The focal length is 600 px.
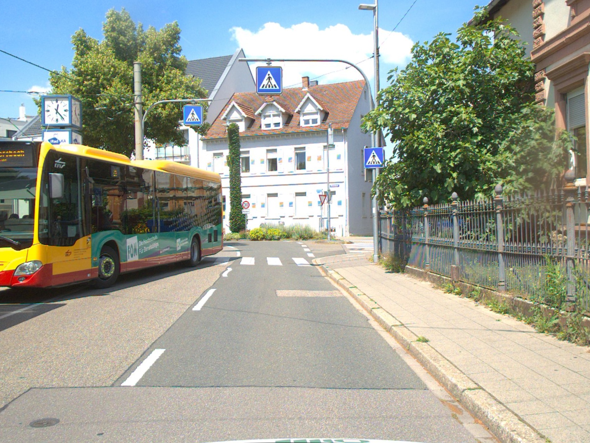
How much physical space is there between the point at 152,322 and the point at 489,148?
8659mm

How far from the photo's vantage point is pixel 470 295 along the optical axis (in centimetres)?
1007

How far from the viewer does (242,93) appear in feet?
197

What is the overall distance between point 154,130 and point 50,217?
1845 cm

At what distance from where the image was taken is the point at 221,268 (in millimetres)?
18235

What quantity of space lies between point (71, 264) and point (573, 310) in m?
9.16

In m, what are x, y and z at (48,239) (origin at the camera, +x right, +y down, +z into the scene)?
(-4.57, 0.32, 11.00)

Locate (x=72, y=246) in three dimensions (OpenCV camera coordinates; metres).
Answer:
(-4.44, 0.48, 11.87)

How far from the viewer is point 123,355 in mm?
6635

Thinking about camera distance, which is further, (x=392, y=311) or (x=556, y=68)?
(x=556, y=68)

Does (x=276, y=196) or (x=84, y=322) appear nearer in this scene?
(x=84, y=322)

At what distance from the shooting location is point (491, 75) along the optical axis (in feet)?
46.3

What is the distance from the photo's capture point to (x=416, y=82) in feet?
46.5

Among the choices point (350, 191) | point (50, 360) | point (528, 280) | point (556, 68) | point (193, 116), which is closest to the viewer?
point (50, 360)

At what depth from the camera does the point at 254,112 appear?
54.2 metres

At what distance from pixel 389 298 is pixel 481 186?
399 centimetres

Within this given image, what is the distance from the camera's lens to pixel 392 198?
46.1 feet

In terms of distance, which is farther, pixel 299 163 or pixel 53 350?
pixel 299 163

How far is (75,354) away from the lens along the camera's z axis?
660 centimetres

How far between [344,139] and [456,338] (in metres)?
42.1

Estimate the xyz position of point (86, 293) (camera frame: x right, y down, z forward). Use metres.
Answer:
(-4.29, 1.42, 12.27)

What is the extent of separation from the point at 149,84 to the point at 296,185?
21182 millimetres

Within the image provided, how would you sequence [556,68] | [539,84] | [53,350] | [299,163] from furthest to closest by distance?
[299,163], [539,84], [556,68], [53,350]
